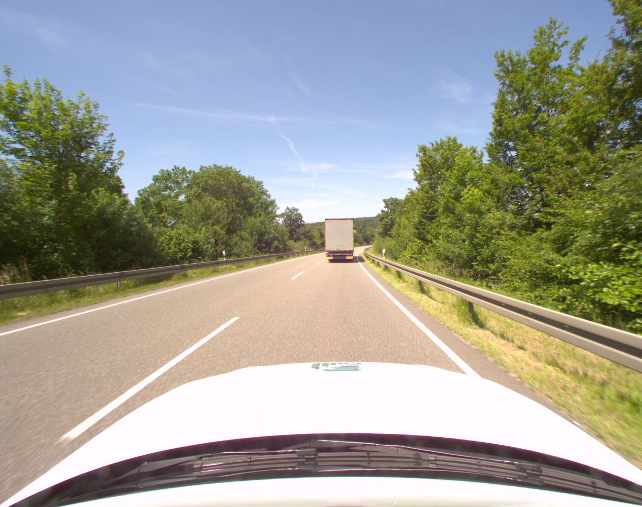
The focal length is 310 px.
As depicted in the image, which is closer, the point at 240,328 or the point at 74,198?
the point at 240,328

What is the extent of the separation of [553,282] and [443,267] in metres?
7.83

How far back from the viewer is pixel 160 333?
5.69 m

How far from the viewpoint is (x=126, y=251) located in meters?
16.3

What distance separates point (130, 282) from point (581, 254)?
50.0 feet

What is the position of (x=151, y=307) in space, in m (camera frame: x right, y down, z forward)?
(-4.32, 1.36, 8.16)

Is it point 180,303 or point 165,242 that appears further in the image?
point 165,242

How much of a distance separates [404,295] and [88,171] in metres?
14.8

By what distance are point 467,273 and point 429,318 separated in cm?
653

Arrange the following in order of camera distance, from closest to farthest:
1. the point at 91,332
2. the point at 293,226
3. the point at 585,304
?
the point at 585,304 < the point at 91,332 < the point at 293,226

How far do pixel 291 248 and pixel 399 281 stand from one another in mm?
43153

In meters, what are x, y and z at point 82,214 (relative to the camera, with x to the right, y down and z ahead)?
(-10.79, -1.77, 14.47)

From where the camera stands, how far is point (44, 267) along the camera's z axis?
12.6m

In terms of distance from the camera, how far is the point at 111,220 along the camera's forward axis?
15.0 m

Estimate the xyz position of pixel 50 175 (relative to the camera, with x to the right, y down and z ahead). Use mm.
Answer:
(-10309, -2954, 12175)

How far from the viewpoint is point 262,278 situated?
15030 mm

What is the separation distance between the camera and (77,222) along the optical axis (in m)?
13.1

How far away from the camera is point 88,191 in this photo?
43.6 ft

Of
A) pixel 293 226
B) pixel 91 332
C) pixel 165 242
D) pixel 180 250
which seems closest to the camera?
pixel 91 332

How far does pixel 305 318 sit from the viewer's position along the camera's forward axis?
21.7 ft

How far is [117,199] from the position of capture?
1621 centimetres

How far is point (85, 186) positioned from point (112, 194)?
16.9 feet

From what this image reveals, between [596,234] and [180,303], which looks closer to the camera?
[596,234]
